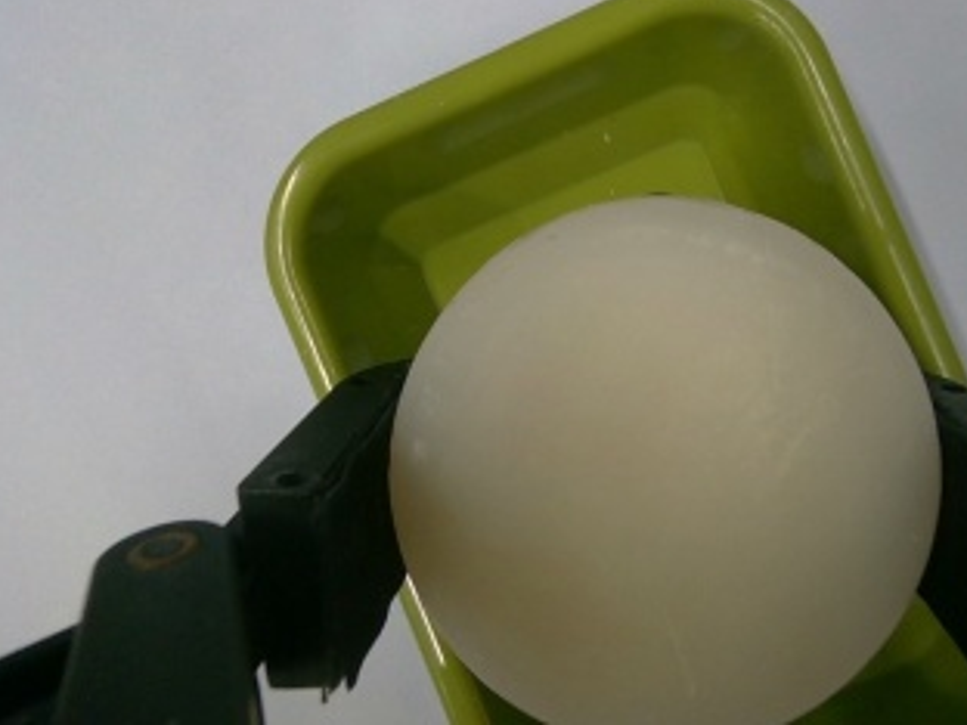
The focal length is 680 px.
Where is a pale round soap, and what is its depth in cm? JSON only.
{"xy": [664, 478], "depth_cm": 6.5}
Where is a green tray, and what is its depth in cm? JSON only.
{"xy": [674, 94], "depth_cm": 11.8}
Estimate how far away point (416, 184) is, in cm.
11.7
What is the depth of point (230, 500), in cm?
14.4
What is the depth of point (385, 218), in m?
0.120
